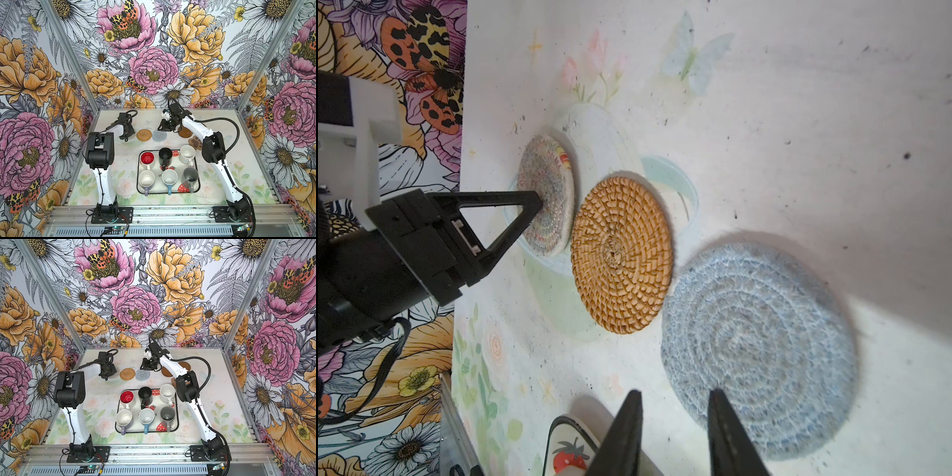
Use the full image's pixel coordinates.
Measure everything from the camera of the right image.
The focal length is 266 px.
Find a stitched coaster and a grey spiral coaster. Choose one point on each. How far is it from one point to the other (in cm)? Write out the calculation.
Stitched coaster: pixel (550, 173), depth ≈ 23.9 cm
Grey spiral coaster: pixel (758, 350), depth ≈ 13.3 cm
Difference in the image plane ≈ 19.0 cm
Depth difference = 23.9 - 13.3 = 10.6 cm
Distance = √(difference in the image plane² + depth difference²) = √(19.0² + 10.6²) = 21.8 cm
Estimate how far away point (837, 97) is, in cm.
11.3
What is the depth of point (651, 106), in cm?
17.4
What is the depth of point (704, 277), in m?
0.150
